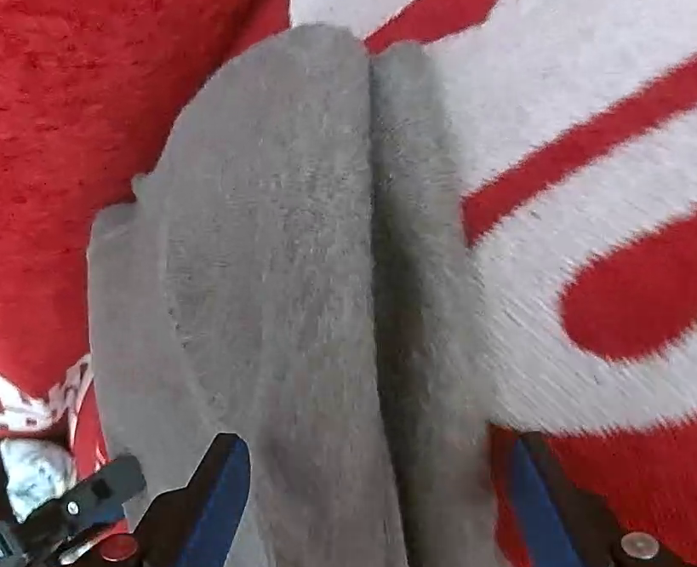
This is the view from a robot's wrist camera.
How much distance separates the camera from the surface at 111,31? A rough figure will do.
0.18 meters
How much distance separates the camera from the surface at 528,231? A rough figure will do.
0.10 meters
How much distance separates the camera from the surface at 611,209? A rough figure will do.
0.08 meters
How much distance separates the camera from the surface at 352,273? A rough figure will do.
0.11 meters
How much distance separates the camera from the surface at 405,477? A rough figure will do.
0.11 meters
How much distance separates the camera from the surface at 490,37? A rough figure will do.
0.10 meters
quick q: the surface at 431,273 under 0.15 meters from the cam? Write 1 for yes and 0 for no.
1
